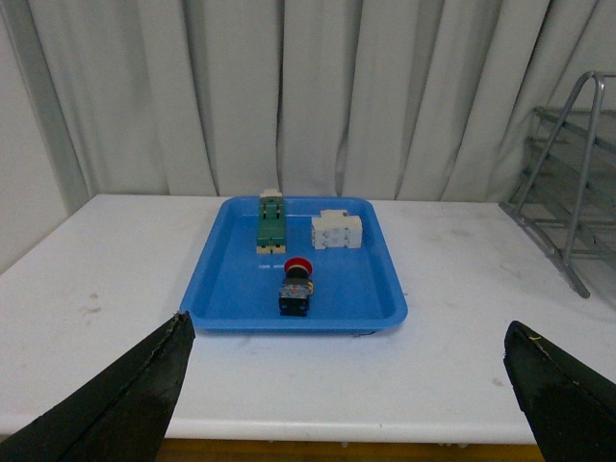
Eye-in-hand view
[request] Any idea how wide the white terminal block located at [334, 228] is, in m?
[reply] 0.078 meters
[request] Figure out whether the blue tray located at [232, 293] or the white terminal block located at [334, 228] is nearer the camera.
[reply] the blue tray
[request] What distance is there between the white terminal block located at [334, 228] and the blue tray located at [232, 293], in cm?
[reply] 18.7 centimeters
